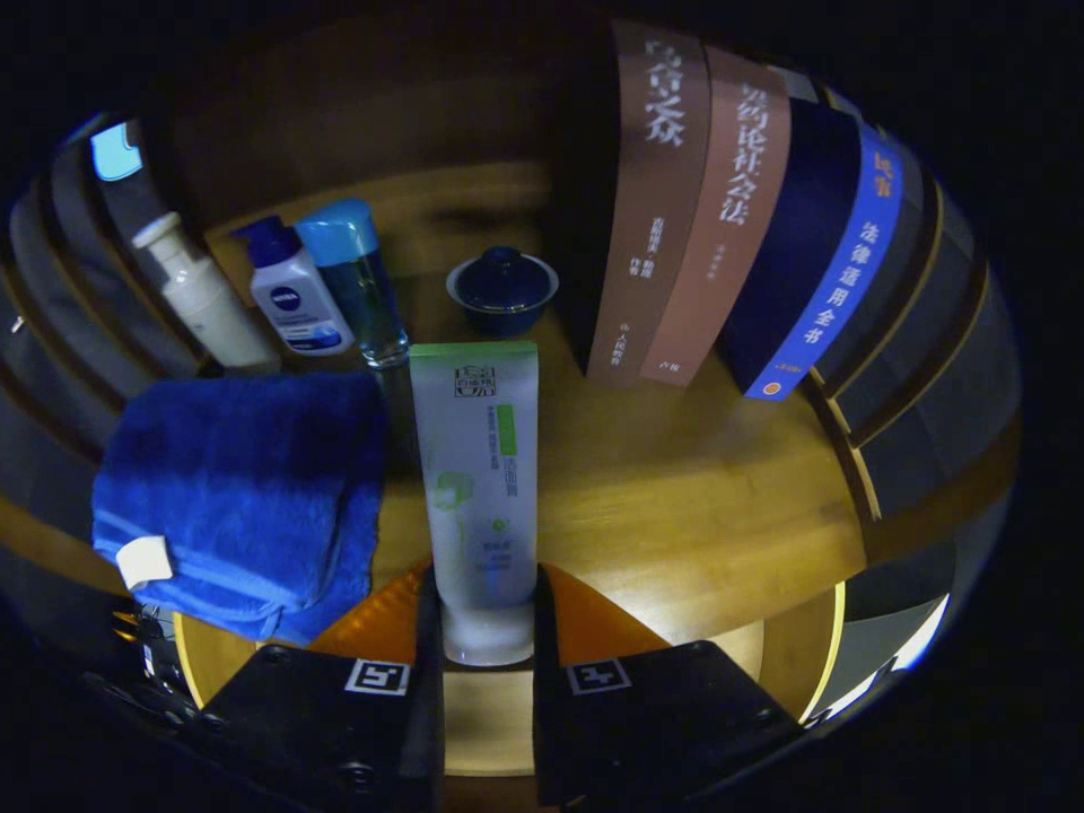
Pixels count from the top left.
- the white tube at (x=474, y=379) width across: 32 millimetres
